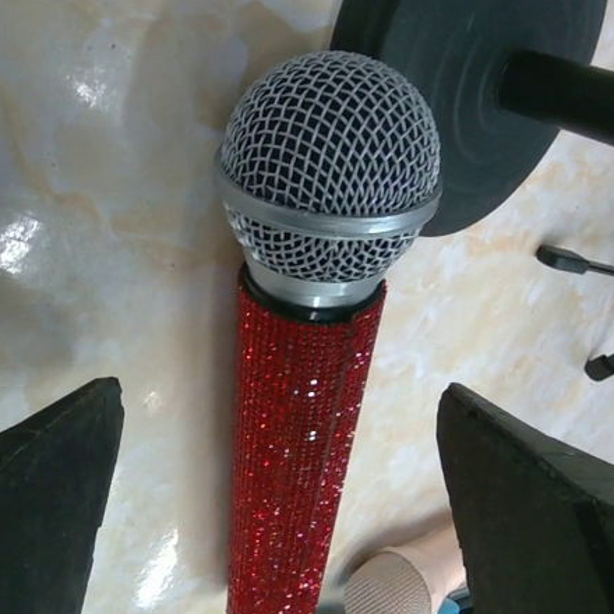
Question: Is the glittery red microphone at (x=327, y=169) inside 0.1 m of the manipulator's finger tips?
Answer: Yep.

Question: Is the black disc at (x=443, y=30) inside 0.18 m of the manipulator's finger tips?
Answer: Yep.

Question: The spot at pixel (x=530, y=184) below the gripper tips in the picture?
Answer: Nope.

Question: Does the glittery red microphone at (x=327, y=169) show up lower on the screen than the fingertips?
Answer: Nope.

